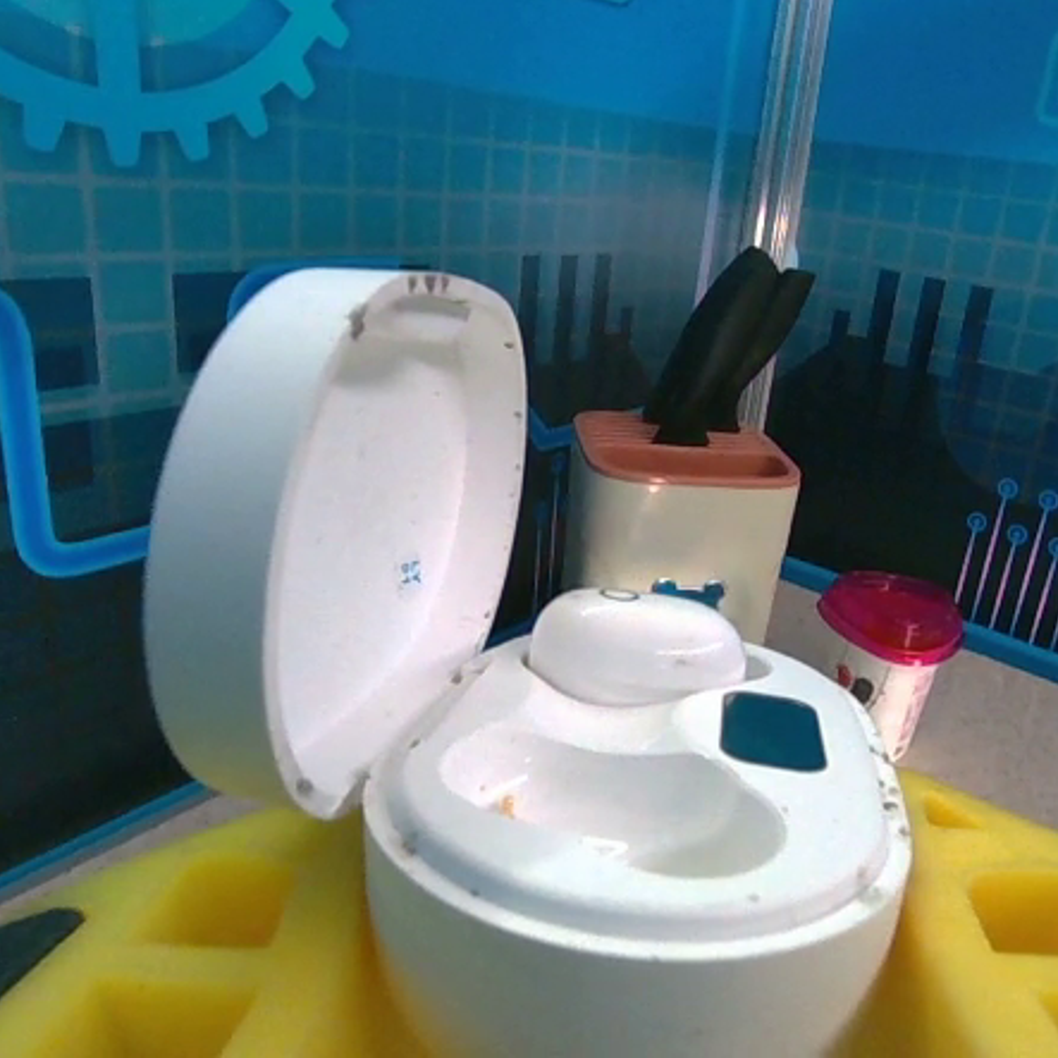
### If a depth cutoff kept only the closer of the earbud at (x=614, y=650) and the pink-lidded cup, would the earbud at (x=614, y=650) be kept?
yes

### Which side of the earbud at (x=614, y=650) is the inner side, facing the pink-lidded cup, in the image, left or right?
right

### Suppose the pink-lidded cup and a cup placed at the exact middle of the image trade positions. Which way does the cup travel, left or right?
right

### Switching sharp focus from the pink-lidded cup to the earbud at (x=614, y=650), should the focus distance move nearer or farther?
nearer

